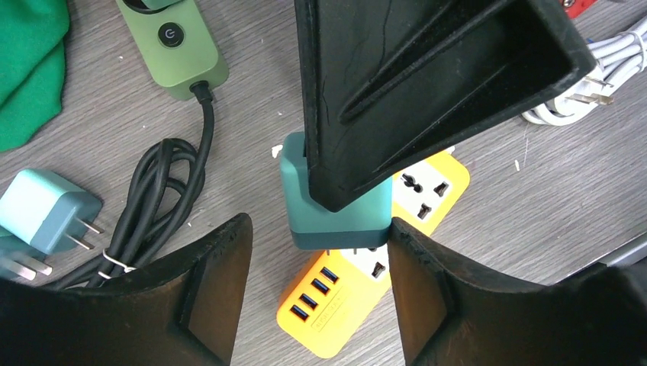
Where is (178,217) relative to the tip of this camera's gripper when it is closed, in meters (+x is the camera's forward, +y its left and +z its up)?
(0.063, 0.091, -0.003)

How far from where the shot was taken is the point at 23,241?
0.210m

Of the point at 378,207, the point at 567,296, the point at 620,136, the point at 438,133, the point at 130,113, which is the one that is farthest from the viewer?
the point at 620,136

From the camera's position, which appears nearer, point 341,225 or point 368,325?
point 341,225

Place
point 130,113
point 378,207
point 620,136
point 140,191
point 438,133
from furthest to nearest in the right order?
1. point 620,136
2. point 130,113
3. point 140,191
4. point 378,207
5. point 438,133

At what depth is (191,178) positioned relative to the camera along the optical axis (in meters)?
0.212

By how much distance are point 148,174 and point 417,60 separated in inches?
7.51

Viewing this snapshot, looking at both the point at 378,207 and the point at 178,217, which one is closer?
the point at 378,207

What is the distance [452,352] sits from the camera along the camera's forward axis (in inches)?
2.95

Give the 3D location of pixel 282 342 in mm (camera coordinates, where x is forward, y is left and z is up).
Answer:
(242, 30, -116)

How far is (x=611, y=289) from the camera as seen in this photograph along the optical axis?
0.038 metres

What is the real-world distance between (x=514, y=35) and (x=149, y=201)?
0.654 feet

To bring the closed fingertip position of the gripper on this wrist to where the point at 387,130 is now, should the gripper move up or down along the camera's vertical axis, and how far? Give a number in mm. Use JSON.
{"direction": "up", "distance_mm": 33}

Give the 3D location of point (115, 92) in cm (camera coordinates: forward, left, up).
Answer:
(23.6, 15.0, 6.7)

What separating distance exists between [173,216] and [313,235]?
0.124m

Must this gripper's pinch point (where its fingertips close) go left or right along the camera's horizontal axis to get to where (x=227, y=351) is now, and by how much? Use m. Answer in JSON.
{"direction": "left", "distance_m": 0.031}

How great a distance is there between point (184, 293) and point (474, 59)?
0.295 ft

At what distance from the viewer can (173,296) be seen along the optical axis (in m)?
0.074

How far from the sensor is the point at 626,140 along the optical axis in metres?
0.258

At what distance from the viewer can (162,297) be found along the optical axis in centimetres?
6.9

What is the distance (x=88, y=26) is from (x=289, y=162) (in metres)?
0.226

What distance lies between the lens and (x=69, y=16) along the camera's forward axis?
222 mm

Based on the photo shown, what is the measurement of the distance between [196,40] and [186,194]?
0.327ft

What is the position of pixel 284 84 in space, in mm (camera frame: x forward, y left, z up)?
(243, 28, 75)

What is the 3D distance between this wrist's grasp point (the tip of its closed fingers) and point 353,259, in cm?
7.5

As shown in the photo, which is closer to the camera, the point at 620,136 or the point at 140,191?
the point at 140,191

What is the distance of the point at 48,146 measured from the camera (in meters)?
0.233
